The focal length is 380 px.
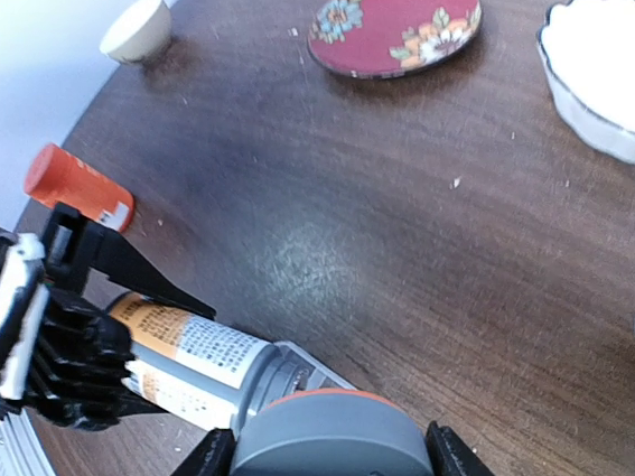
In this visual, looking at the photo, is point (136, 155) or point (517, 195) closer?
point (517, 195)

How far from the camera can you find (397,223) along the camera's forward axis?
0.236m

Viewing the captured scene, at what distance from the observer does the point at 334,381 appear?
0.205 m

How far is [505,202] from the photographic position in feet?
0.696

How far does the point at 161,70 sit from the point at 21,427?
19.32 inches

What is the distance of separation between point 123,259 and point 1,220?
1.898ft

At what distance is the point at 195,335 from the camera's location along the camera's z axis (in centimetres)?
16.2

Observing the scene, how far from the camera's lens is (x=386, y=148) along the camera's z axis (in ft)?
0.856

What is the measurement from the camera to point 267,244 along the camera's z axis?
269 millimetres

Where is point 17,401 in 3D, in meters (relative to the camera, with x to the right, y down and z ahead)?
(-0.085, 0.046, 0.077)

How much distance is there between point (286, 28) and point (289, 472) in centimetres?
41.3

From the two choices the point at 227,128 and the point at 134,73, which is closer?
the point at 227,128

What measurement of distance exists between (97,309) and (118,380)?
0.020 meters

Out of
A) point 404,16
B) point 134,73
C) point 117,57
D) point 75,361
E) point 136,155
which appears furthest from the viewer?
point 134,73

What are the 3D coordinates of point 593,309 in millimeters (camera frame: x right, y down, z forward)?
(151, 39, 168)

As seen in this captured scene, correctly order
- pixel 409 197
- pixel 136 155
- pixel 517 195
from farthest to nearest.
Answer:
pixel 136 155 > pixel 409 197 > pixel 517 195

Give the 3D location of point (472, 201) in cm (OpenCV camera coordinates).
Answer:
(9.5, -2.3, 22.1)

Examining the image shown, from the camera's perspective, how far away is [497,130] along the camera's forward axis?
0.760 feet

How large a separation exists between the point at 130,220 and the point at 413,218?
27.2cm

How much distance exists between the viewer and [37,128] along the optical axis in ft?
1.670

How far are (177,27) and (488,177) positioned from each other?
51.5cm

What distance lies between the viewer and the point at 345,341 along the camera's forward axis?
0.721 ft

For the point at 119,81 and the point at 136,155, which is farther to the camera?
the point at 119,81
